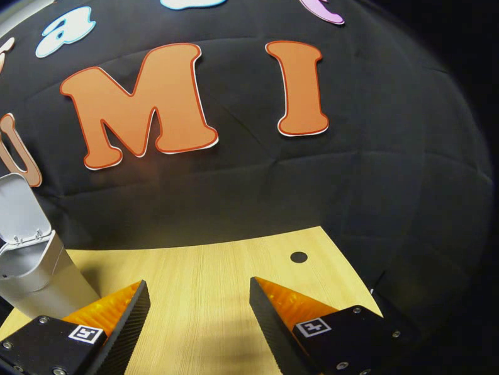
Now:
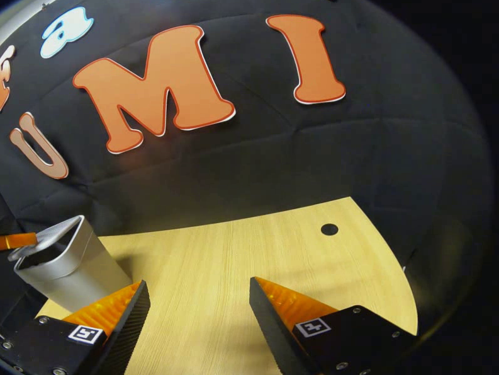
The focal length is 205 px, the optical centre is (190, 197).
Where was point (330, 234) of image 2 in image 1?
[299, 262]
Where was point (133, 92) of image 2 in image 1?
[119, 107]
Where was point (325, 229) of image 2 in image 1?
[294, 256]
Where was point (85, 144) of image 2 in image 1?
[63, 155]
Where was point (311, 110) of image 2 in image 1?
[292, 142]
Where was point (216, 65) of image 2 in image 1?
[207, 90]
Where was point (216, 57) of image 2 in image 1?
[209, 79]
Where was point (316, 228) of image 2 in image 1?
[285, 255]
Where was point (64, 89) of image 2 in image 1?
[50, 94]
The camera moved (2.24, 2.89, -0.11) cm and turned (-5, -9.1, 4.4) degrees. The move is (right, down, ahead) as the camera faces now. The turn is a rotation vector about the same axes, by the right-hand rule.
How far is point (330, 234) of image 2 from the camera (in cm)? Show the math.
In image 1: (299, 262)
Lens distortion: too large to triangulate
Estimated depth ≈ 59.0 cm
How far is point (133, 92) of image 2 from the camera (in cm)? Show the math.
In image 1: (119, 107)
Lens distortion: too large to triangulate
Estimated depth ≈ 52.3 cm
